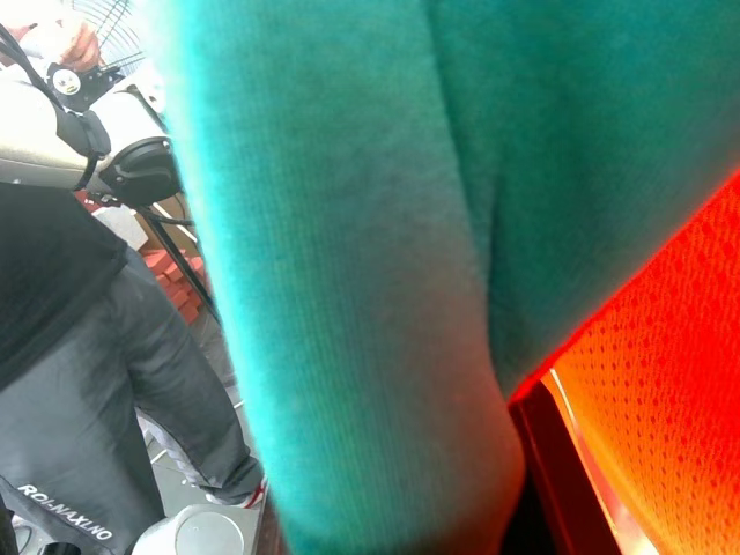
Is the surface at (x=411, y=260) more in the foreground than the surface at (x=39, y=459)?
Yep
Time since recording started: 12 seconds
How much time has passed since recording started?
12 seconds
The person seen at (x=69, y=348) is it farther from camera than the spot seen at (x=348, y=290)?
Yep
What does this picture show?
Teal fabric fills the middle of the view close to the camera, with bright orange mesh on the right and a person in dark trousers beside white robot-like equipment on the left.
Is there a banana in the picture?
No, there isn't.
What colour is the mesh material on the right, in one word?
Orange
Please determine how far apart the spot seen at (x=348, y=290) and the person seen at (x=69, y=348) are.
Just about 66.1cm.
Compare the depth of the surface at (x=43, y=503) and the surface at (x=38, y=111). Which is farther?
The more distant is the surface at (x=43, y=503).
